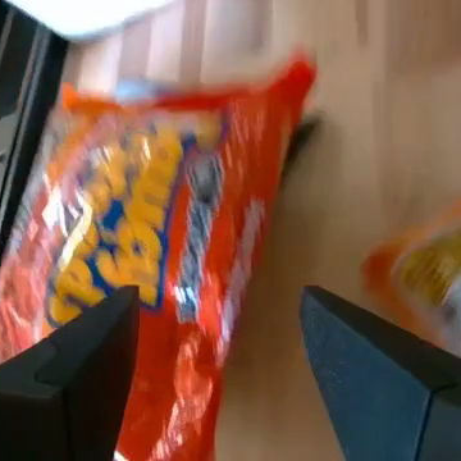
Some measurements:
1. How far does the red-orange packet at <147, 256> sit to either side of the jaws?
23 mm to the left.
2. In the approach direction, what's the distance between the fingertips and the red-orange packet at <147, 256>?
20 mm.
